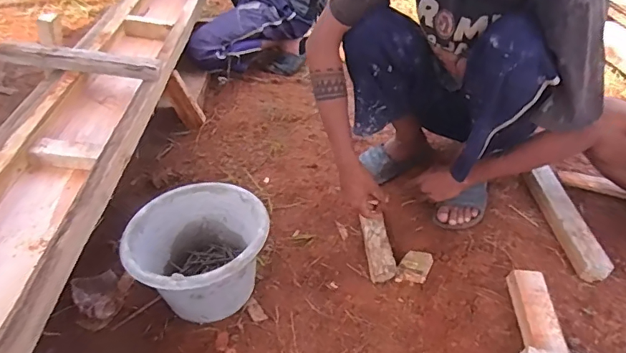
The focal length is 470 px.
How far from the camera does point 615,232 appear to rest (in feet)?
3.626

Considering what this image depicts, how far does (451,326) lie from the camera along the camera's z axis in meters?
0.905

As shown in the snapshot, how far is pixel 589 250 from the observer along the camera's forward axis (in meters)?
0.975

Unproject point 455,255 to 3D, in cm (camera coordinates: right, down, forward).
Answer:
(31.2, 17.3, 102.8)

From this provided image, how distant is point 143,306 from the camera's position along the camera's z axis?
3.441 ft

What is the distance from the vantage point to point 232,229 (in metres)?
1.098

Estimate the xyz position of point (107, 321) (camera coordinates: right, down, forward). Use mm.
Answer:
(-445, 313, 1018)

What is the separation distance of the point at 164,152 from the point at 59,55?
38.9 cm

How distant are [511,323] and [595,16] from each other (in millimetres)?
561

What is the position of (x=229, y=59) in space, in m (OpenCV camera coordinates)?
(-0.286, -0.398, 1.612)

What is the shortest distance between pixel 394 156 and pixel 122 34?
1014 mm

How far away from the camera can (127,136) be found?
1.102 meters

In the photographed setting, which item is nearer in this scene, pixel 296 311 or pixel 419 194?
pixel 296 311

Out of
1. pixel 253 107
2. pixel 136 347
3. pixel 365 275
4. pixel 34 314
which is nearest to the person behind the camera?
pixel 34 314

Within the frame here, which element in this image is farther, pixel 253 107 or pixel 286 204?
pixel 253 107

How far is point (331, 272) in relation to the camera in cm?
109.2

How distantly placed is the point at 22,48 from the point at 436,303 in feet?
3.921

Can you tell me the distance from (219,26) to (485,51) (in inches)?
45.22

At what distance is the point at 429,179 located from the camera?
112.9 cm

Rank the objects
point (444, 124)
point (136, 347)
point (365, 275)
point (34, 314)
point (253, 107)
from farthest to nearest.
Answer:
1. point (253, 107)
2. point (444, 124)
3. point (365, 275)
4. point (136, 347)
5. point (34, 314)

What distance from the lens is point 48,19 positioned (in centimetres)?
127.0

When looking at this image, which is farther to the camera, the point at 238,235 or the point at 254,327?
the point at 238,235

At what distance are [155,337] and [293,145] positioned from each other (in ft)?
2.345
